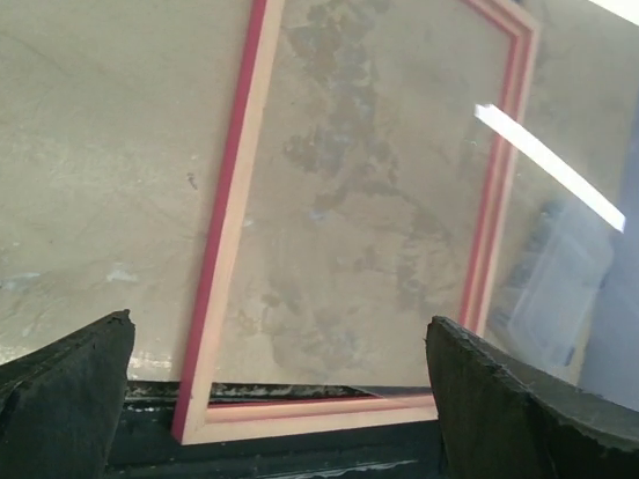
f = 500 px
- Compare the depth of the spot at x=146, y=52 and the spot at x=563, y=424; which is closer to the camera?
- The spot at x=563, y=424
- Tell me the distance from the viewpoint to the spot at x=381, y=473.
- 0.493 m
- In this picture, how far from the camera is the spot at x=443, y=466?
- 0.556 m
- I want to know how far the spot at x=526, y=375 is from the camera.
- 0.098 m
